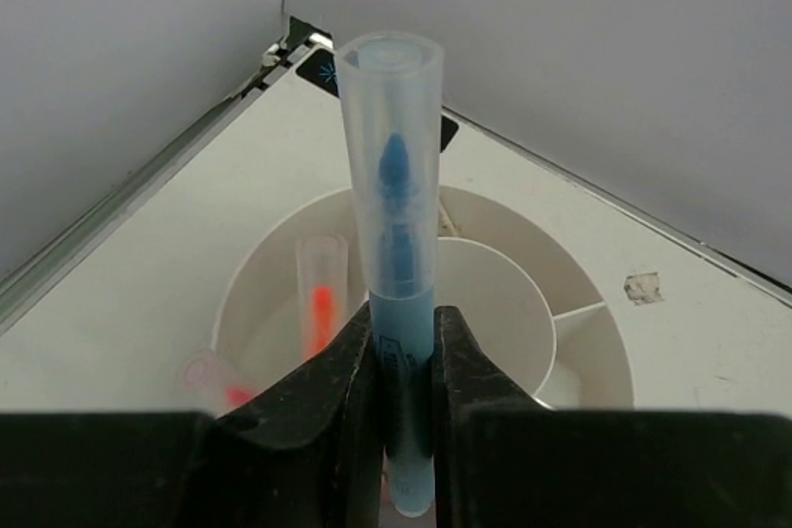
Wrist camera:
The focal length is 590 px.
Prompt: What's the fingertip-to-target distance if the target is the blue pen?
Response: 9.1 centimeters

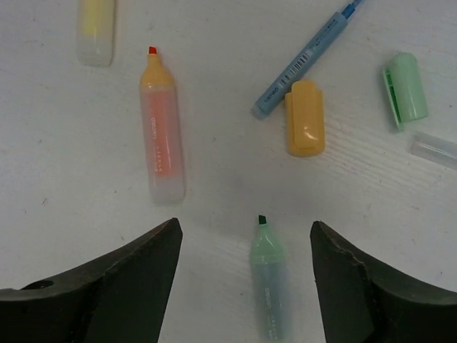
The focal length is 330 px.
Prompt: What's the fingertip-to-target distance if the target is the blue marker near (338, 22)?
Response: 14.4 centimeters

